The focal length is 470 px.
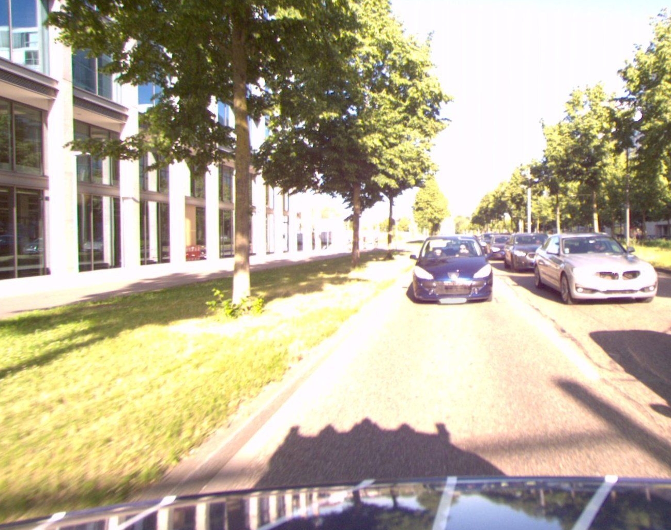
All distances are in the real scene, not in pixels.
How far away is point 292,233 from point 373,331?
38.1 metres

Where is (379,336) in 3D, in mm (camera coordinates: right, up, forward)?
(789, -1165, 7794)

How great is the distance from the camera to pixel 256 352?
22.1 ft

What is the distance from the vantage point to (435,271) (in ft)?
31.7

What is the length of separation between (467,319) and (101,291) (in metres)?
11.5

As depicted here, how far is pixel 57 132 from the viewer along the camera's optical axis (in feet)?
66.2

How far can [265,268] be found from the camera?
2447 cm

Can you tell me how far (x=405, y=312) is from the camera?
32.7ft

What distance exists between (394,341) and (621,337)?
3.57 m

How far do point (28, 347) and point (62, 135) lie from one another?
1444cm

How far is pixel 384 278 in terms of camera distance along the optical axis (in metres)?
15.9

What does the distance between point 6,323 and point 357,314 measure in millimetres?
6883

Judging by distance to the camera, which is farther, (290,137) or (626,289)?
(290,137)

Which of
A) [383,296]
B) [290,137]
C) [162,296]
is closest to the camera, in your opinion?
[383,296]

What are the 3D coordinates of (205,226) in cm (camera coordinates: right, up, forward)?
(-798, 261, 3424)

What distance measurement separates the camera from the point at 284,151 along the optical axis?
57.8ft

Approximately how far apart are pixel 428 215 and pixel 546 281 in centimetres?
4765

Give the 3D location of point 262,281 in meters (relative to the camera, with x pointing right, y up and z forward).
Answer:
(-2.18, -0.55, 17.01)

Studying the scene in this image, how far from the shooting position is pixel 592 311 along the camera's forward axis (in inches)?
346

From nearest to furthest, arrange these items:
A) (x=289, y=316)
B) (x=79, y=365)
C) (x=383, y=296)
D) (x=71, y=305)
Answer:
(x=79, y=365)
(x=289, y=316)
(x=383, y=296)
(x=71, y=305)

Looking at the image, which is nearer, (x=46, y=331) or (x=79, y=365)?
(x=79, y=365)

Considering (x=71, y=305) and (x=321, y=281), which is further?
(x=321, y=281)

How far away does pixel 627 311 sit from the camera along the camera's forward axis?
8628 mm
